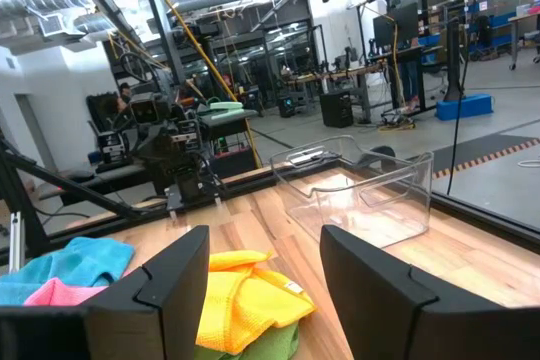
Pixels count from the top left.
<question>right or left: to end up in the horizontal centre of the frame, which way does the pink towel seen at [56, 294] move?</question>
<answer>right</answer>
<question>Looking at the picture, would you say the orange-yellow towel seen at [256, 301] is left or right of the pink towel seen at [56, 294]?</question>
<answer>right</answer>
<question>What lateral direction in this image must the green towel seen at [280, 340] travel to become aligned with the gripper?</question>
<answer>left</answer>
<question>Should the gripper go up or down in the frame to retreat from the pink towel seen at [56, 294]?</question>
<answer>up</answer>
